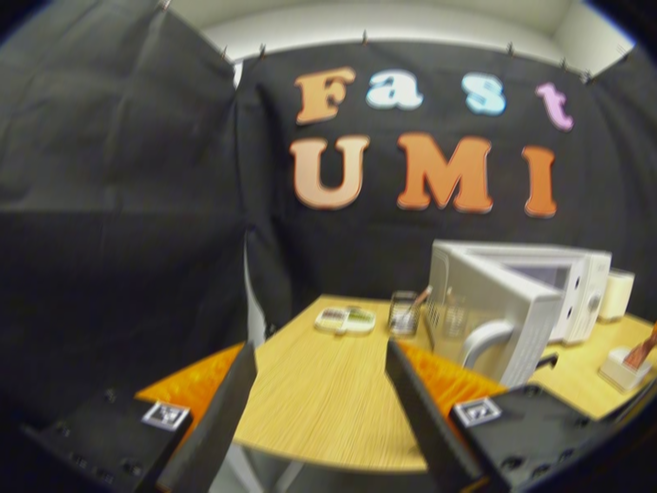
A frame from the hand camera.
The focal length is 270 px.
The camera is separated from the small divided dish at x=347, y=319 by 0.710 meters.
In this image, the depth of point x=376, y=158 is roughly 0.959 meters.
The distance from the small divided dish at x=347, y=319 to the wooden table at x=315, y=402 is 0.376 meters.
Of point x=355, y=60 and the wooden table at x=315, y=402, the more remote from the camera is point x=355, y=60.
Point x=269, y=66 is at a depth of 1.042 meters.
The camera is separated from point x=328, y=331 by 0.647 meters.
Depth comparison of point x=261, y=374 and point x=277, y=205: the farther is point x=277, y=205.
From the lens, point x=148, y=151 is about 0.597 meters away.
